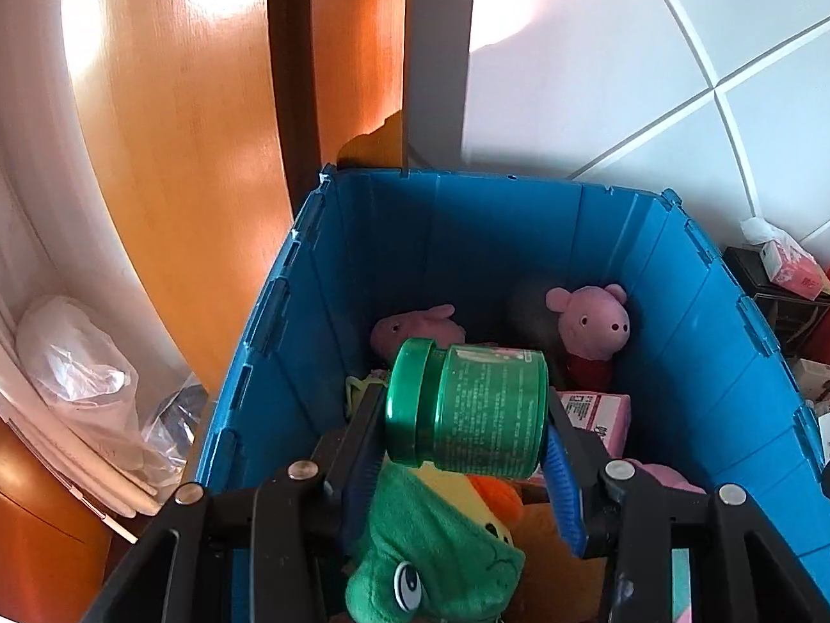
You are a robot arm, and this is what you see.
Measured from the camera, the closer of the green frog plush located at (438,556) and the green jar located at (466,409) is the green jar.
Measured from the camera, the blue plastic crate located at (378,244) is 18 in away.
